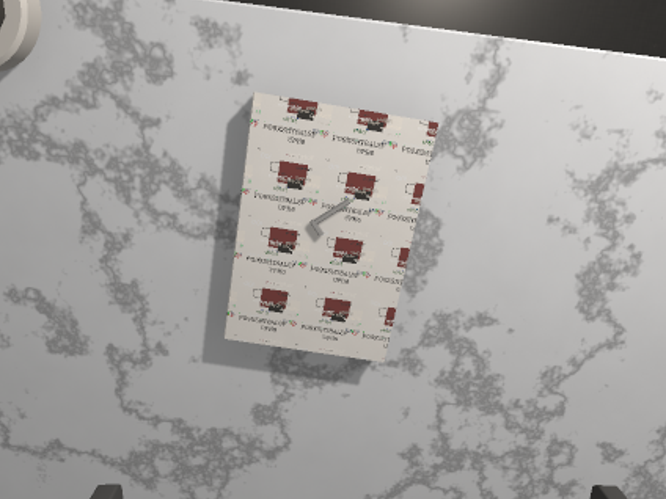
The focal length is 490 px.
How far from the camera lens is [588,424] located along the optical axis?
0.46 meters

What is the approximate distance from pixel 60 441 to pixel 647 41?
1.24m

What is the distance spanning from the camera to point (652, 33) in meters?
1.03

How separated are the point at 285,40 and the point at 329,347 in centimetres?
24.2

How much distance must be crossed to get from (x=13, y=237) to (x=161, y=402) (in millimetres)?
188

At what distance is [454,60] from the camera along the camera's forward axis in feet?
1.18

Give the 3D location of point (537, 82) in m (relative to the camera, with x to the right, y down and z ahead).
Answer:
(0.151, -0.124, 0.366)

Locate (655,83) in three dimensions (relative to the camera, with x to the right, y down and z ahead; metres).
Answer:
(0.238, -0.122, 0.369)

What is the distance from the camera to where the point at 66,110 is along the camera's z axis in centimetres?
36.1

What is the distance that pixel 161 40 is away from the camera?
0.35 m

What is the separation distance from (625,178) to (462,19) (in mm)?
749

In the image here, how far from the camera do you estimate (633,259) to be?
16.16 inches

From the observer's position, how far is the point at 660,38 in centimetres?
103.5

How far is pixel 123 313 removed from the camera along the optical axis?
0.41m

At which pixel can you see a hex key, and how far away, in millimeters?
(325, 215), 369 millimeters

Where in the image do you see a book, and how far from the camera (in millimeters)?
(357,240), 380 millimeters
